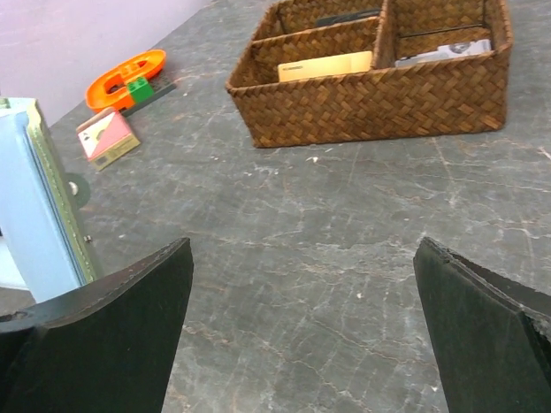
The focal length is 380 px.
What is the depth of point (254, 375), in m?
0.267
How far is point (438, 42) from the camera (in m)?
0.455
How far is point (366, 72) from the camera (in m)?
0.324
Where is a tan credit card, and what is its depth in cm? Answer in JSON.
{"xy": [352, 63], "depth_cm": 41.2}
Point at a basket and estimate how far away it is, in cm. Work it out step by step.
Location: (432, 98)
Edges: (231, 73), (509, 53)
Apparent size = √((509 − 231)² + (73 − 53)²) = 279 px
Physical size ≈ 25.9 cm
Distance from the camera = focal length × physical size / apparent size = 380 × 25.9 / 279 = 35.3 cm
